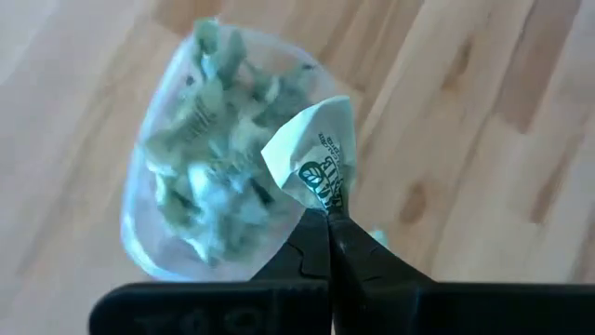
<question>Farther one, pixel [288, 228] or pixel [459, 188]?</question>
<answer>pixel [459, 188]</answer>
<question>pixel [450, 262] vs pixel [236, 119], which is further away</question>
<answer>pixel [450, 262]</answer>
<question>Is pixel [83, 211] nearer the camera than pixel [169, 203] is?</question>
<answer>no</answer>
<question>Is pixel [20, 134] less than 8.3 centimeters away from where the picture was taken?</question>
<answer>no</answer>
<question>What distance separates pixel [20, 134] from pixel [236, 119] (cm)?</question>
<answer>14.4 centimeters</answer>
